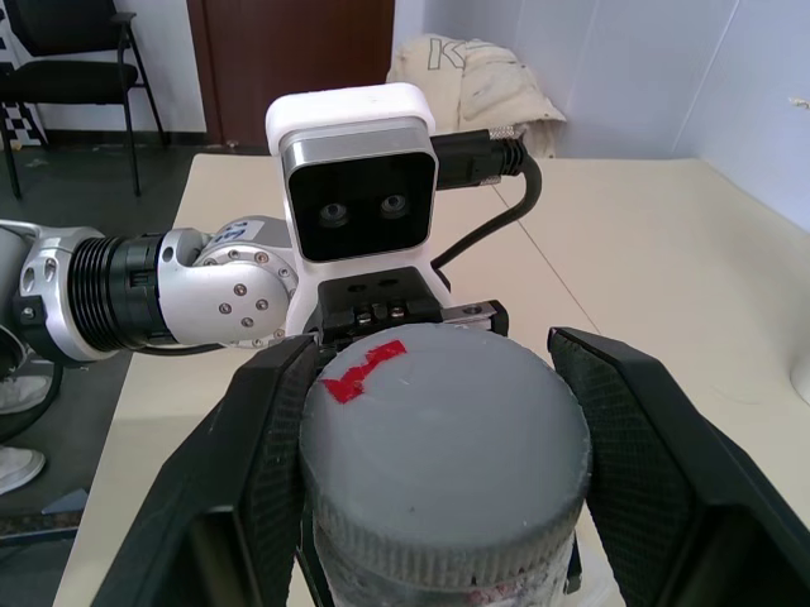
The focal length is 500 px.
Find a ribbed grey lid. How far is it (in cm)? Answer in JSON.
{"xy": [443, 429], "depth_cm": 7.8}
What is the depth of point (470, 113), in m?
1.218
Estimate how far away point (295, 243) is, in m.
0.158
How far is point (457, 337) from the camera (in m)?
0.096
